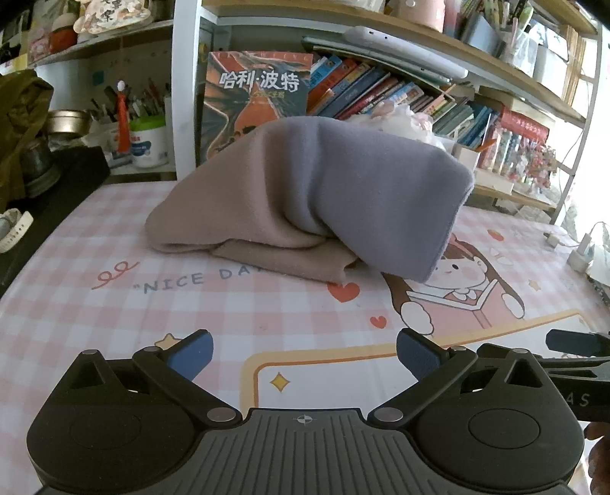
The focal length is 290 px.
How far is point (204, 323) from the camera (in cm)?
23.4
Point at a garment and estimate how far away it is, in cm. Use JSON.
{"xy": [305, 198], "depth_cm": 27.7}
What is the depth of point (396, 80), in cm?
44.0
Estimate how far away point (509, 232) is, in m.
0.46
